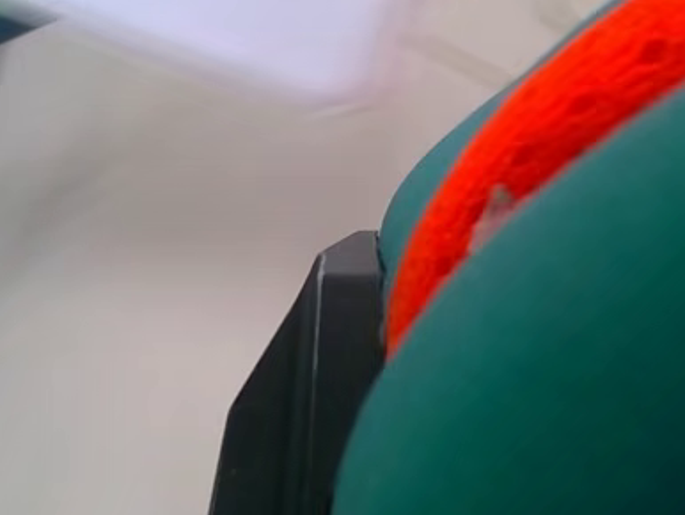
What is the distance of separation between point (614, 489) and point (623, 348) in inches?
0.42

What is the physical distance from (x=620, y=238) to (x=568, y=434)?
0.016 metres

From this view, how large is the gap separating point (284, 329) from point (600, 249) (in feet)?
0.107

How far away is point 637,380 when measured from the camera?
2.09 inches

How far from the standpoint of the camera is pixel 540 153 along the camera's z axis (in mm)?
70

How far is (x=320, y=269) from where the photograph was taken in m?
0.079

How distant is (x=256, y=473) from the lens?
0.067m

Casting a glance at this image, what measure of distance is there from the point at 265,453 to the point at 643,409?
34mm

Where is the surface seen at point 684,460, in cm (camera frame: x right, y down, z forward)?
(2.6, 1.5, 5.3)

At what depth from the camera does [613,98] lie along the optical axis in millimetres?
67

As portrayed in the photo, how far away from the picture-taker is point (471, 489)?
0.186ft

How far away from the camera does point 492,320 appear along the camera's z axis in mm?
60

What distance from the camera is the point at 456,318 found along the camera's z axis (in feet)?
0.208

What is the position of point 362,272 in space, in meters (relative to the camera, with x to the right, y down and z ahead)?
(0.002, 0.002, 0.076)

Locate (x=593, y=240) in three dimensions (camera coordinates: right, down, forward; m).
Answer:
(0.021, -0.001, 0.058)

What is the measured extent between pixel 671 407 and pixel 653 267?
0.035 feet

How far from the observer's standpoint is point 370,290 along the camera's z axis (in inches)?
2.90
